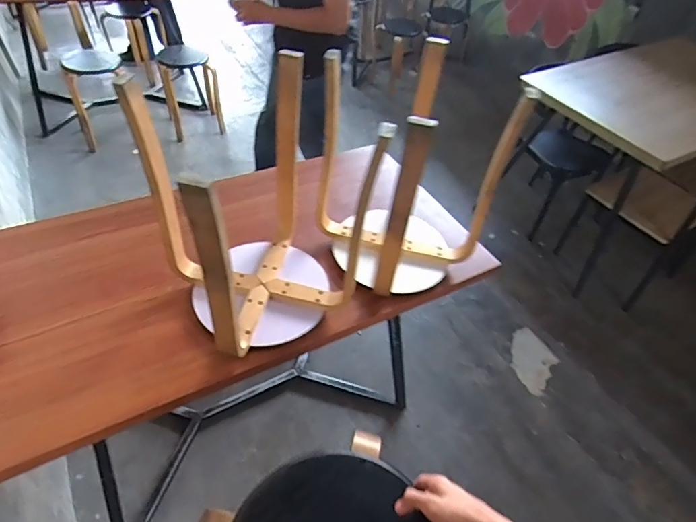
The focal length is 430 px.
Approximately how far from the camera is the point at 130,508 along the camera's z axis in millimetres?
1239

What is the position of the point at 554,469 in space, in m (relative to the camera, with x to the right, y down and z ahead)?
(0.720, 0.727, 1.494)

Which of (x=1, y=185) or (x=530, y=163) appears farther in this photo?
(x=530, y=163)

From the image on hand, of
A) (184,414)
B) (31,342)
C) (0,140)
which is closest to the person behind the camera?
(31,342)

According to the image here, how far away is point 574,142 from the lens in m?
2.244

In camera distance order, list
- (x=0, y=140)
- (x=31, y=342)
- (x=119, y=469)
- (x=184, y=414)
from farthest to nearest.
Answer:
(x=0, y=140), (x=184, y=414), (x=119, y=469), (x=31, y=342)

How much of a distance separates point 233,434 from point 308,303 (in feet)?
2.629

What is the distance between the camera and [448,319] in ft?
6.176

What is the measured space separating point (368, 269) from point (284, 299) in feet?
0.749

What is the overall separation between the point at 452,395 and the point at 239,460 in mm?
798

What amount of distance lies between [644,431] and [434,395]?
842 millimetres

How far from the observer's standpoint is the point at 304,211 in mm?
1021

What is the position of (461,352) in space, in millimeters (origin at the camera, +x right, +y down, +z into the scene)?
(470, 378, 1781)

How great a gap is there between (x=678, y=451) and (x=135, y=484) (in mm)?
1923

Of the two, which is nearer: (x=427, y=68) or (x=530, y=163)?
(x=427, y=68)

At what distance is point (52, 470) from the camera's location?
3.944 ft

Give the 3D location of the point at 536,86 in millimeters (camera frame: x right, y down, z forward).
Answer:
(825, -764, 1879)

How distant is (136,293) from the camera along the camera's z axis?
0.949 metres

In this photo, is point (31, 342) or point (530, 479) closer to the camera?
point (31, 342)

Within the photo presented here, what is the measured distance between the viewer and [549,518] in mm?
1416

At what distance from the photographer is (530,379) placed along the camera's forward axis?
1.749 meters

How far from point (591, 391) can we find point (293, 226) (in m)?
1.451

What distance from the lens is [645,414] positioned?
170.3 cm
